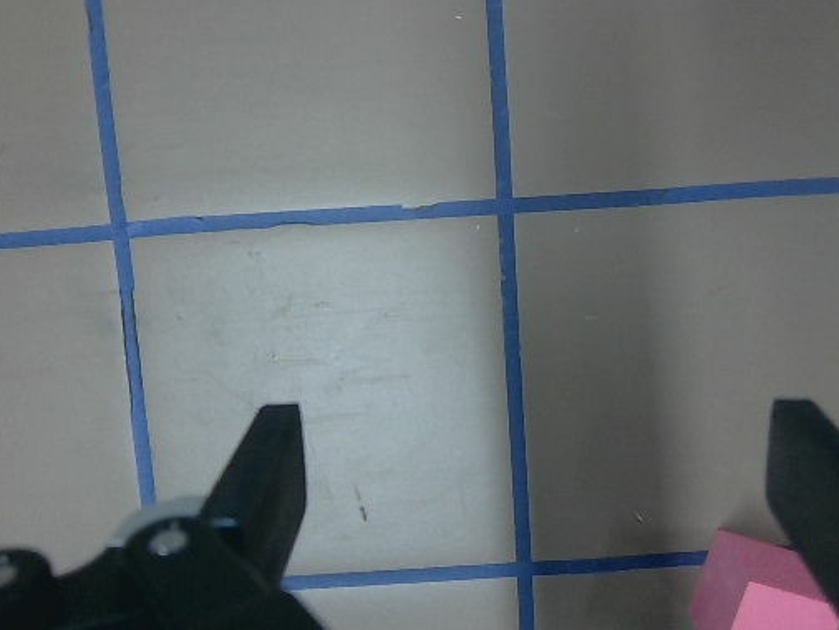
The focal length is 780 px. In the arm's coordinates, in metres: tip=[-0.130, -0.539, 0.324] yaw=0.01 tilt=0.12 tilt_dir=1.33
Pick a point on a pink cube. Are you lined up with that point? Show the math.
Pink cube: pixel (755, 584)
Where the gripper would land: (495, 247)
Error right in the picture ≈ 0.144 m
Error up in the picture ≈ -0.187 m
Picture right, in the arm's axes = (cos(yaw), sin(yaw)) = (cos(0.01), sin(0.01)) = (1.000, 0.010)
Picture up, in the arm's axes = (-sin(yaw), cos(yaw)) = (-0.010, 1.000)
Move = error right * picture right + error up * picture up = 0.144 * (1.000, 0.010) + (-0.187) * (-0.010, 1.000) = (0.146, -0.186) m
Target = tip + move = (-0.130, -0.539) + (0.146, -0.186) = (0.016, -0.725) m
Distance to move = sqrt(0.146^2 + (-0.186)^2) = 0.236 m
Lined up (within 0.02 m)? 0.236 >= 0.02, so no
